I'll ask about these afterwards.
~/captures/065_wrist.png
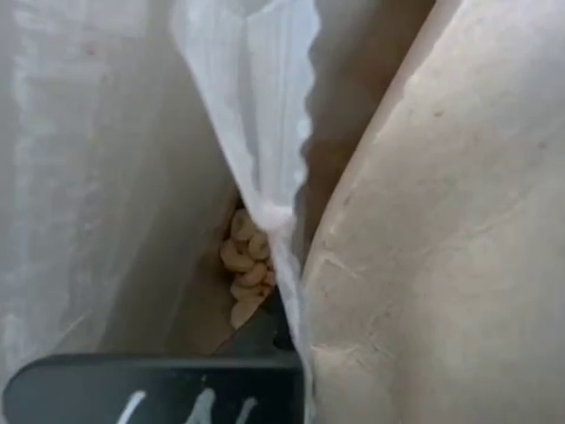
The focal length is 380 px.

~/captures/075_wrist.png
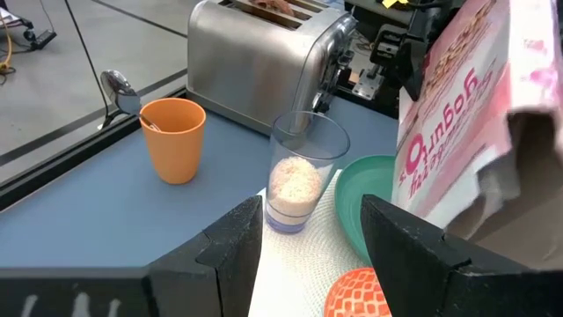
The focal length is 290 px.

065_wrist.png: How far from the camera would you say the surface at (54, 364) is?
3 centimeters
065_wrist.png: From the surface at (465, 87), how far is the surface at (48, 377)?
7 centimeters
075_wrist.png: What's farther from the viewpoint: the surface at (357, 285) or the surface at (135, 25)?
the surface at (135, 25)
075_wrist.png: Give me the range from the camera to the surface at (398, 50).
39 centimeters
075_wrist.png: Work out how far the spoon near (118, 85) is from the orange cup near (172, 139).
8 centimeters
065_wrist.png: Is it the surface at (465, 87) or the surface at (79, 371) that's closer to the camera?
the surface at (79, 371)
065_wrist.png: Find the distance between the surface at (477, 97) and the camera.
6 centimeters
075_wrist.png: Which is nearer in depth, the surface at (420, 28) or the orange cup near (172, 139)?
the orange cup near (172, 139)
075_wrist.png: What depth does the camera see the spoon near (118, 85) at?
31 centimeters
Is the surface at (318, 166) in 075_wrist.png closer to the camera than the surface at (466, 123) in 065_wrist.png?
no
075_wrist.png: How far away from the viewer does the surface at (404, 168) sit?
27 centimeters
